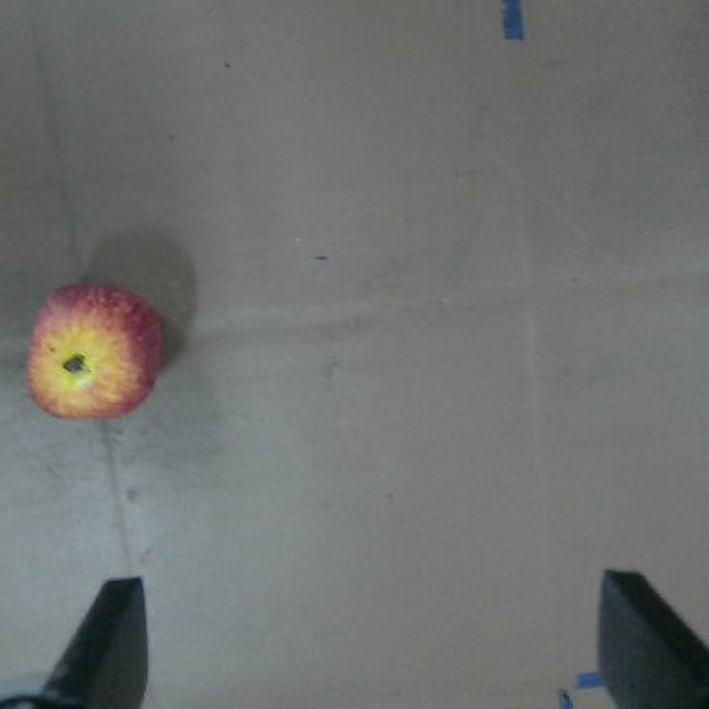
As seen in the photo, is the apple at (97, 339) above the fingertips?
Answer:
yes
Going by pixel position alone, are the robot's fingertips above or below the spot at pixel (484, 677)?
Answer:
above
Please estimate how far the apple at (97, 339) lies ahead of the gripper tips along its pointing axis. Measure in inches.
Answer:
7.8
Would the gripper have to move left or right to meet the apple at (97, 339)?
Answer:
left
